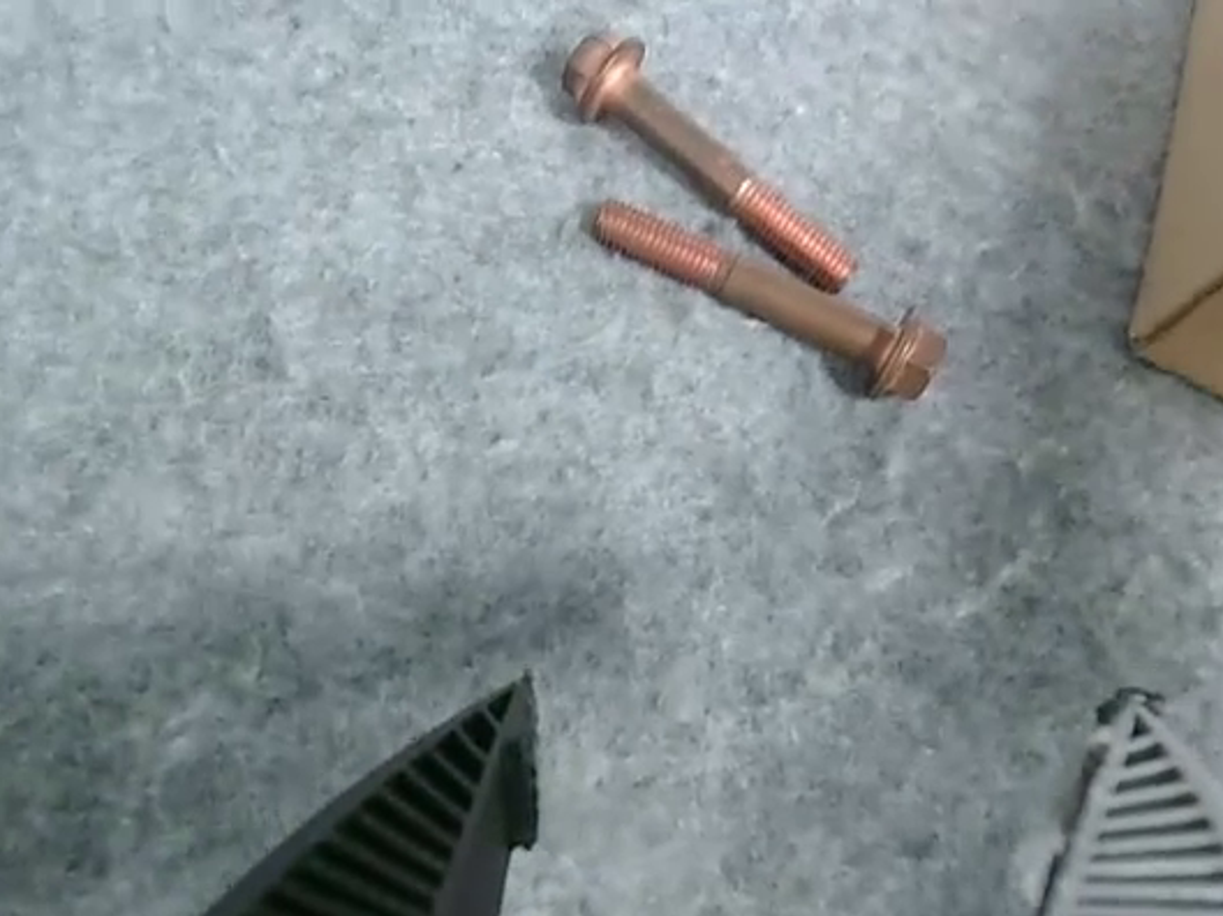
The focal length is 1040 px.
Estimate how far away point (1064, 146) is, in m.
0.26
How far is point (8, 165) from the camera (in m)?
0.20
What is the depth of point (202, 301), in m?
0.20
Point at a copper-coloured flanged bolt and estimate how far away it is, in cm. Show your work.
Pixel: (604, 79)
Edges: (578, 45), (814, 283)
Apparent span = sqrt((814 - 578)^2 + (283 - 45)^2) = 335 px
Actual span: about 7.0 cm
Depth = focal length * actual span / apparent span = 1040 * 7.0 / 335 = 21.7 cm
